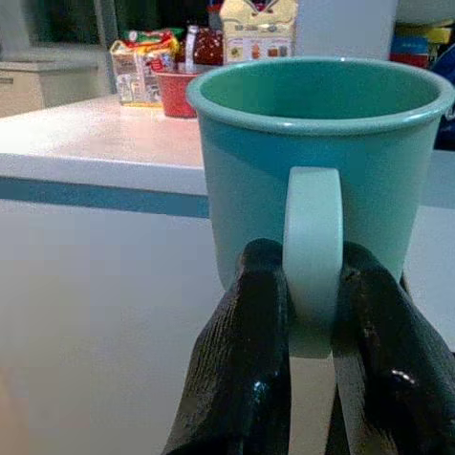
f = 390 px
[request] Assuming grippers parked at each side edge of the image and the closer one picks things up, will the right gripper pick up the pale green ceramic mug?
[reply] yes
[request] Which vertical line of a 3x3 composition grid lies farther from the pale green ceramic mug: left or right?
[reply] left
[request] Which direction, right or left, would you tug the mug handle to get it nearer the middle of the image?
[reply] left
